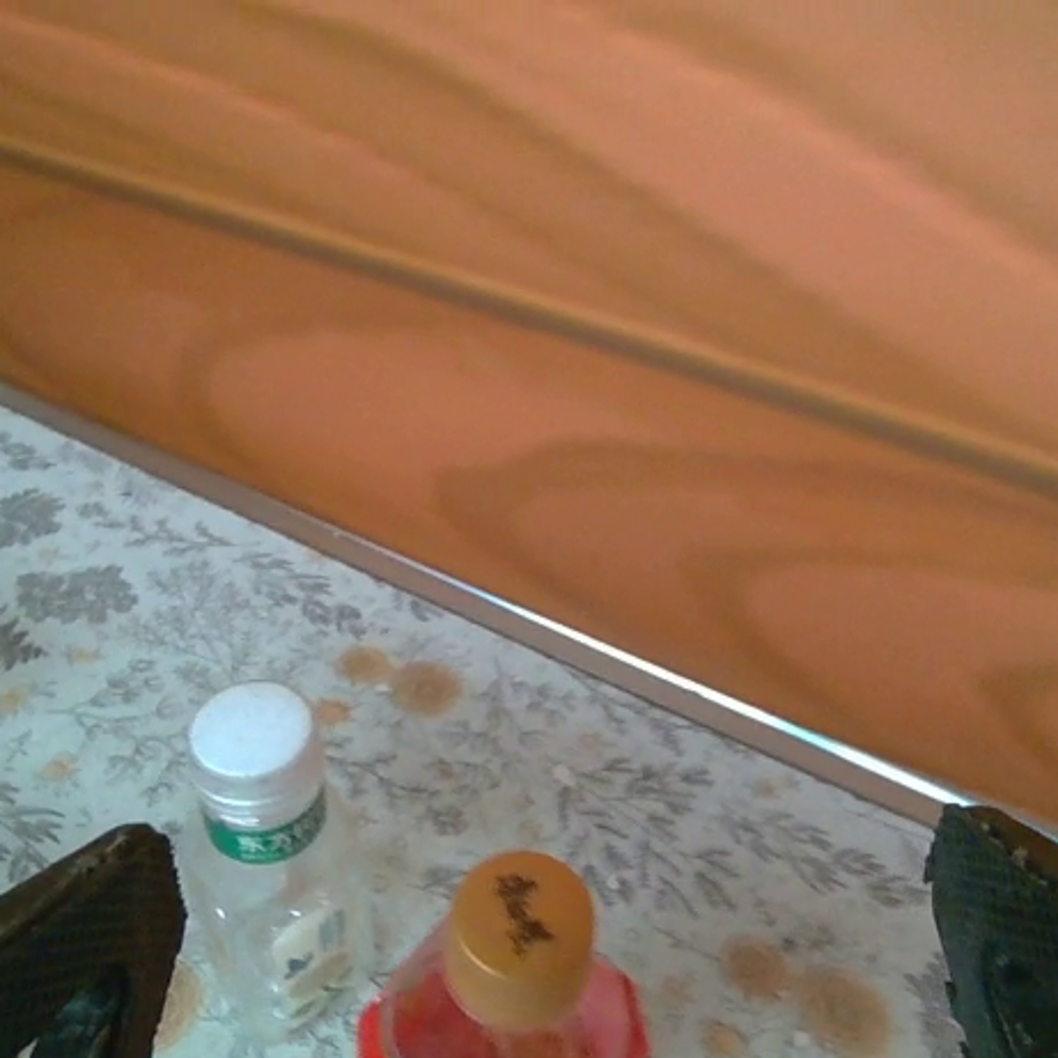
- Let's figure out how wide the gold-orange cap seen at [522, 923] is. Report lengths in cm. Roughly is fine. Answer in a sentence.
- The real width of the gold-orange cap seen at [522, 923] is roughly 3 centimeters.
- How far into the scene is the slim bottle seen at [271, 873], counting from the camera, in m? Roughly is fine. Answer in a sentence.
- Along the camera's viewing axis, the slim bottle seen at [271, 873] is 0.29 meters out.
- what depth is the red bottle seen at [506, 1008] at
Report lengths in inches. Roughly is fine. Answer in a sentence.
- The depth of the red bottle seen at [506, 1008] is 6 inches.
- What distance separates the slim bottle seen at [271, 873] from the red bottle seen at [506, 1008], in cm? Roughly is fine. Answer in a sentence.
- The real-world distance between the slim bottle seen at [271, 873] and the red bottle seen at [506, 1008] is approximately 15 centimeters.
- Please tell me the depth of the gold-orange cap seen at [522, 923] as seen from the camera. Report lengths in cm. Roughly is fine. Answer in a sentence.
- The gold-orange cap seen at [522, 923] lies at roughly 17 centimeters from the camera.
